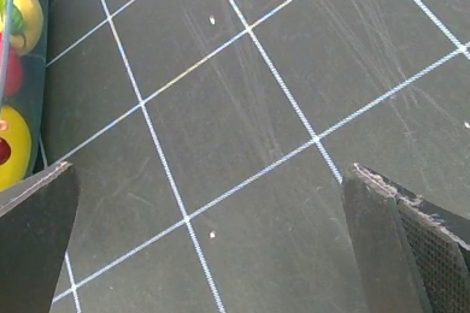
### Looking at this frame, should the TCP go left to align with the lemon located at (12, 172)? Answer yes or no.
yes

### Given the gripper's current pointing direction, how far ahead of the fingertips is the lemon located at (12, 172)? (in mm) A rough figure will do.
125 mm

